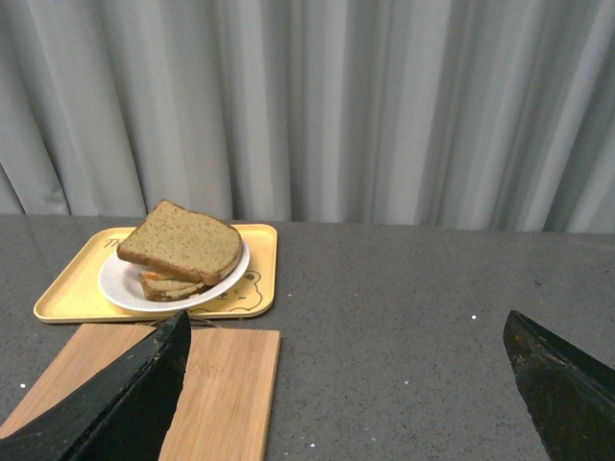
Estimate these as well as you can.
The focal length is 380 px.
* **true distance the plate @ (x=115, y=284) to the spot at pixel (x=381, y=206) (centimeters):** 47
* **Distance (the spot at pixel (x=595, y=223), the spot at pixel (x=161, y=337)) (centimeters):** 81
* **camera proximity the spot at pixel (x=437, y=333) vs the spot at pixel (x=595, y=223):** spot at pixel (x=437, y=333)
